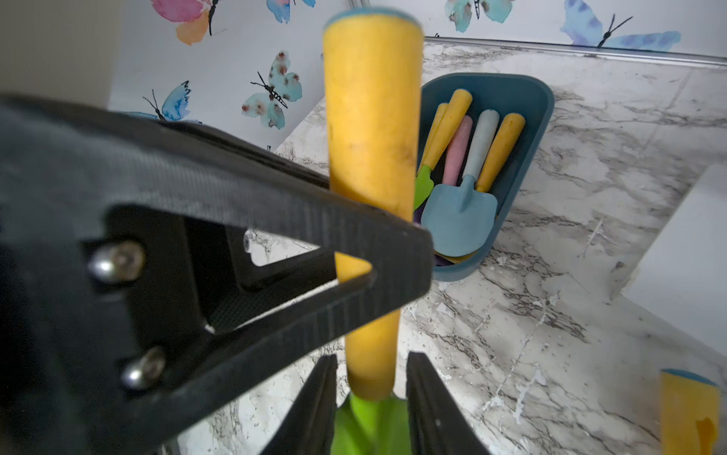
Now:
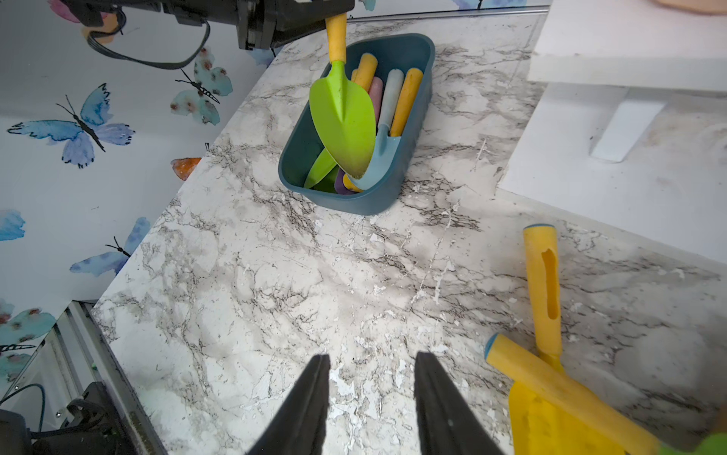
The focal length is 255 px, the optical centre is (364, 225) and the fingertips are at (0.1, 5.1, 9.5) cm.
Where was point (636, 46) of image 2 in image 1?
out of view
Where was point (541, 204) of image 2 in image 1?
[685, 335]
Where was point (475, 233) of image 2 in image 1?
[578, 343]
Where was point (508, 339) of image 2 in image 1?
out of view
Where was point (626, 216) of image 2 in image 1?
out of view
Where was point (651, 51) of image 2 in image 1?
out of view
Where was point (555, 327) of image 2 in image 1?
out of view
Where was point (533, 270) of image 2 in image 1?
[677, 439]
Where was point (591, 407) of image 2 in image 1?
out of view
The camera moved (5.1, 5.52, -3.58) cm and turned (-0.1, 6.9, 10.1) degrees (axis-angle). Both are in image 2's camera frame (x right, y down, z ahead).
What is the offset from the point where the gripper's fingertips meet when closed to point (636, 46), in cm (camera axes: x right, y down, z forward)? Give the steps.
In image 1: out of view, so can't triangulate
Depth ≈ 12.3 cm
Right of the camera ≈ 13.2 cm
Down from the camera ≈ -8.1 cm
From the fingertips = (right, down, depth) − fingertips = (13.2, -8.1, 12.3) − (0.1, 5.1, 9.5) = (13.1, -13.2, 2.8) cm
Would the fingertips close on that exact spot? no
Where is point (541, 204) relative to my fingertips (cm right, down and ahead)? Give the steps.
In image 1: (685, 335)
Lens distortion: small
Without the rotation = (685, 335) rotated by (0.1, -6.9, -10.1) degrees = (627, 272)
Disparity in x = 627 − 541 = 86 px
Pixels from centre = 627 − 364 = 263 px
Depth = (focal length × move right − pixels from centre × move ahead) / disparity = (255 × 5.1 − 263 × (-3.58)) / 86 = (1300.5 − (-941.54)) / 86 = 2242.04 / 86 = 26.1 cm
Right of the camera = (x − centre x) × depth / focal length = (541 − 364) × 26.1 / 255 = 18.1 cm
Down from the camera = (y − centre y) × depth / focal length = (204 − 225) × 26.1 / 255 = -2.1 cm
From the fingertips = (right, down, depth) − fingertips = (18.1, -2.1, 26.1) − (0.1, 5.1, 9.5) = (18.0, -7.2, 16.6) cm
Would the fingertips close on that exact spot? no
